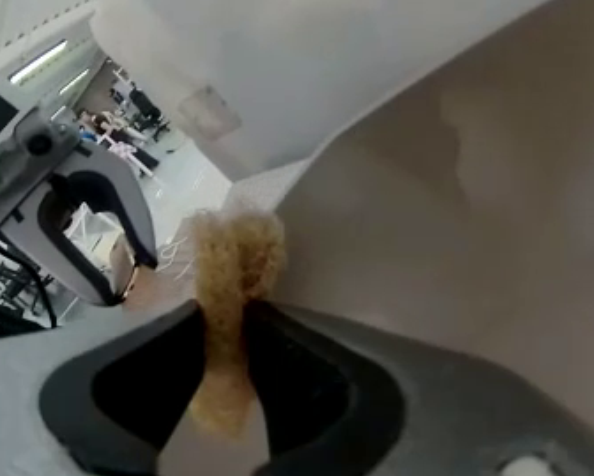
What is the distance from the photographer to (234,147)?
0.916ft

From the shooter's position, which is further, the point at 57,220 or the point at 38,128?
the point at 57,220

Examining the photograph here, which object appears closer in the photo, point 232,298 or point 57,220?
point 232,298

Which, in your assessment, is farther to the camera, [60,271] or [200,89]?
[200,89]

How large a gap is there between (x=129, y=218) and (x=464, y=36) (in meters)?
0.28

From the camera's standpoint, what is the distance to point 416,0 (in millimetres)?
131

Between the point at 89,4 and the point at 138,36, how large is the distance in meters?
5.66

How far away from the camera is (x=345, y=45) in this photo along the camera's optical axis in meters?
0.17

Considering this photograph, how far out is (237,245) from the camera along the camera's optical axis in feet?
0.34

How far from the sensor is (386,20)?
146 millimetres

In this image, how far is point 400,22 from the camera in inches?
5.72

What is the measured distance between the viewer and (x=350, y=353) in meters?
0.07

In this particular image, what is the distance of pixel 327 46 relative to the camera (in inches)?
6.61

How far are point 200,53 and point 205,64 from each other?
0.037 feet

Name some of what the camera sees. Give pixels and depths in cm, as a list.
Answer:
- yellow scrubber (234, 269): 10.4 cm

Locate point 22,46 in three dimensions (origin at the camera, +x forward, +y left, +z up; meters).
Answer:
(1.791, 3.789, 2.474)

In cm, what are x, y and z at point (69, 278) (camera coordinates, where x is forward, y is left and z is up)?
(14.1, 14.6, -3.7)

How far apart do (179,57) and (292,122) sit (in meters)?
0.12
